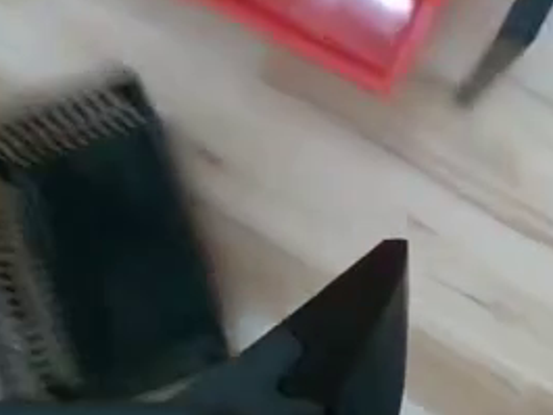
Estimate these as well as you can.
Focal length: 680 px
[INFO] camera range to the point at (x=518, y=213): 14.2 in
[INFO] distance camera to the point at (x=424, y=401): 14.7 in
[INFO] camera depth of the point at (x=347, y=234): 14.9 in
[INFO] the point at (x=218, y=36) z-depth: 15.2 in
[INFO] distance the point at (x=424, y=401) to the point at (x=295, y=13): 8.6 in
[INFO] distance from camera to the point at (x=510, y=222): 14.2 in
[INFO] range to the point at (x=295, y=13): 13.2 in
